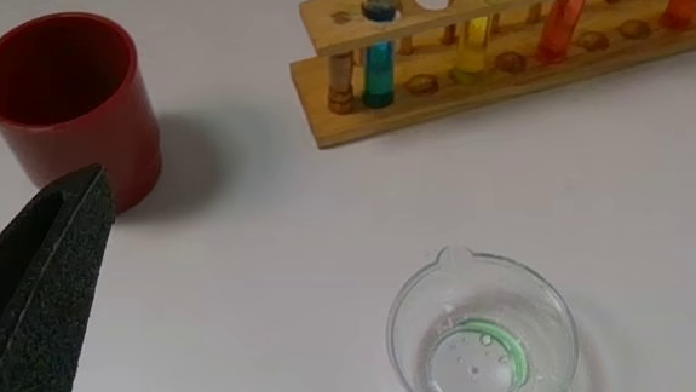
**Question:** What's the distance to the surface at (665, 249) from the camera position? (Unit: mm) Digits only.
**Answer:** 429

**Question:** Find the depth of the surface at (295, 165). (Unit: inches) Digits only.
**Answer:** 18.4

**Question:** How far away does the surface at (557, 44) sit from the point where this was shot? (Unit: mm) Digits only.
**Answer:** 481

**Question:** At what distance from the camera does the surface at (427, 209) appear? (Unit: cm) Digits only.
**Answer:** 44.8

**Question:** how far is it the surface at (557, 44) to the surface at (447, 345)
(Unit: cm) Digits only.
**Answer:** 20.4

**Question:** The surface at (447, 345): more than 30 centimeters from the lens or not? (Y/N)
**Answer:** Y

